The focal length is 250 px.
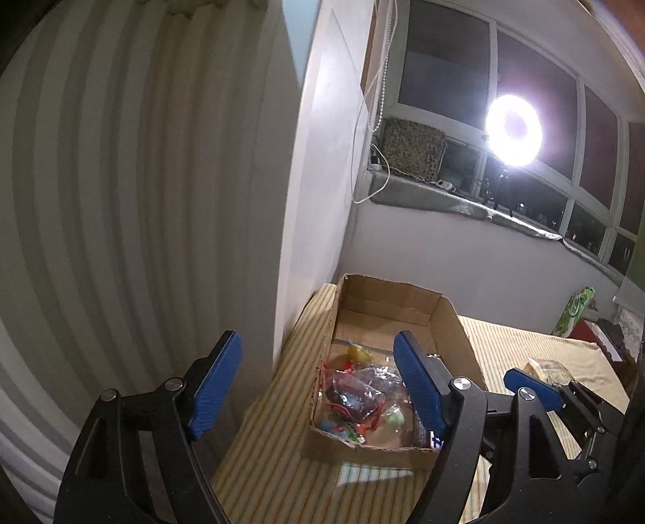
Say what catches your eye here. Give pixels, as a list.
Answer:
- wrapped cake (548, 369)

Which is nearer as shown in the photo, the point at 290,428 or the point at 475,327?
the point at 290,428

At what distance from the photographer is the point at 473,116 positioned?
1.066 metres

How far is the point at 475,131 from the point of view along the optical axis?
1.092 metres

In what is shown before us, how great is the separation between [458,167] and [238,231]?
1449 mm

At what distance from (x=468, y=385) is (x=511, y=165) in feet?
3.249

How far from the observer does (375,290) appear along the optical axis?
35.9 centimetres

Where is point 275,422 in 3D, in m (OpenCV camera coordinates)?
(-0.039, 0.144, 0.198)

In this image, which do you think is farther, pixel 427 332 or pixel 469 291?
pixel 469 291

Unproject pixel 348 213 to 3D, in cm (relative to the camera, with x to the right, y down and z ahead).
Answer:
(9.2, -16.7, 74.1)

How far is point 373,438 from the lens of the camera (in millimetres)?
185

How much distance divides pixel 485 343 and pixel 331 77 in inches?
17.35

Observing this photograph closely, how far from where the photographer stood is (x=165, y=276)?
0.216 m

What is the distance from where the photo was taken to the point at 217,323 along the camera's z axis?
23.0 centimetres

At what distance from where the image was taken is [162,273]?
214 mm

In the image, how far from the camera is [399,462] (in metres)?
0.147

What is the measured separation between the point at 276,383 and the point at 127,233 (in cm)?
20.7

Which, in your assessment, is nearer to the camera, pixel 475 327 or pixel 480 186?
pixel 475 327
